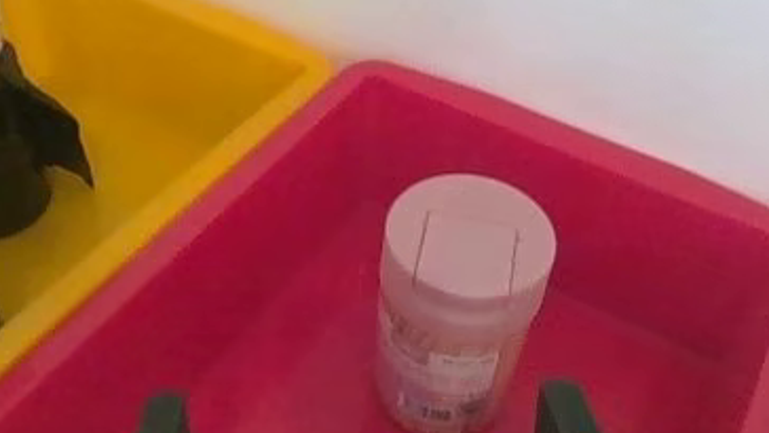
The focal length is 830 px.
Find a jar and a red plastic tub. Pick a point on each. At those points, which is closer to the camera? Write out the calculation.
Jar: pixel (467, 250), depth ≈ 23.7 cm
Red plastic tub: pixel (685, 300), depth ≈ 29.3 cm
Compare the depths: 23.7 < 29.3
Closer: jar
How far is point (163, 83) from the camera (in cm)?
37.3
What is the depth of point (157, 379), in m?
0.267
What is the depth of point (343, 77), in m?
0.315
